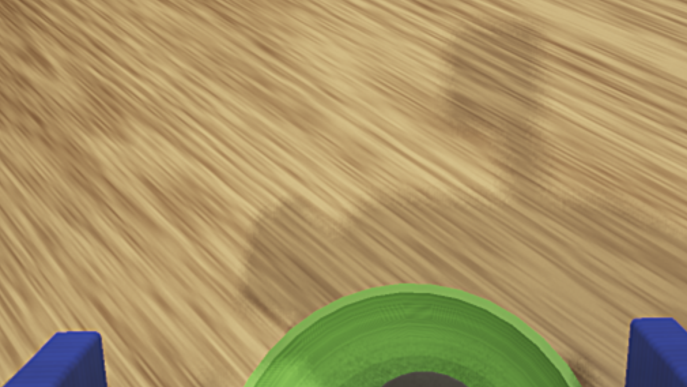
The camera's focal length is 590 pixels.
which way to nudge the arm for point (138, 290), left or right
Left.
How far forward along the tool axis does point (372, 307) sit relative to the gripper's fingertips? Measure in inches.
2.9 inches.
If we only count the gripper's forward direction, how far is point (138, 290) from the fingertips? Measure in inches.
5.0 inches.
